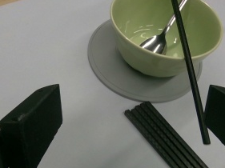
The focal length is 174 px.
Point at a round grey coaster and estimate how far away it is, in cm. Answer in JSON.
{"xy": [108, 61], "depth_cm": 22.8}
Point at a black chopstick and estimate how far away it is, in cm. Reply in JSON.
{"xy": [188, 65], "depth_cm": 14.9}
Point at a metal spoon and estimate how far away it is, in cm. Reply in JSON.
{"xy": [156, 42], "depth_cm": 21.0}
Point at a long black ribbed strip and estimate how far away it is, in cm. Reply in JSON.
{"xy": [168, 141], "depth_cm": 17.8}
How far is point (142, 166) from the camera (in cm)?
16.7
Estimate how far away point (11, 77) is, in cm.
20.8
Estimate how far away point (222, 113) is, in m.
0.08
